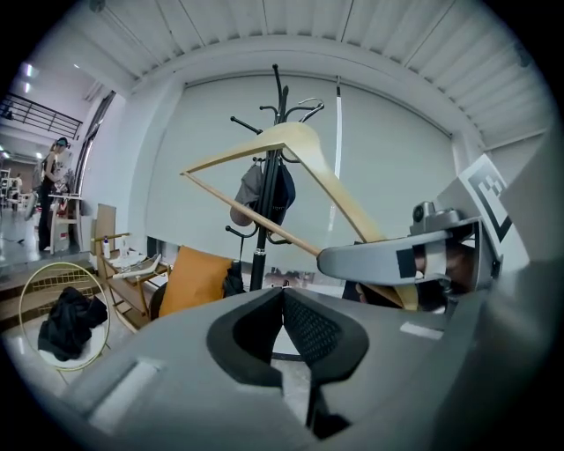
The spot at pixel (328, 182) vs the stand located at (263, 237), which is nearer the lens?
A) the stand located at (263, 237)
B) the spot at pixel (328, 182)
B)
depth from camera for the spot at pixel (346, 186)
A) 35.0 cm
B) 92.4 cm
C) 56.9 cm
D) 21.5 cm
B)
Estimate how far from the lens the spot at pixel (260, 275) is.
A) 24.2 cm
B) 11.7 cm
C) 50.0 cm
D) 103.2 cm
C)
How far from the camera would you say the spot at pixel (352, 121) is?
A) 191.0 cm
B) 401.6 cm
C) 90.9 cm
C)
Between the spot at pixel (260, 275) and the stand located at (263, 237), what's the distance?
A) 25.2 cm
B) 15.3 cm
B)
What distance separates the spot at pixel (323, 216) from the camera?
A) 61.9 cm
B) 93.5 cm
B)
Depth reading at the spot at pixel (392, 173)?
A) 90.9 cm
B) 139.4 cm
C) 213.9 cm
A)
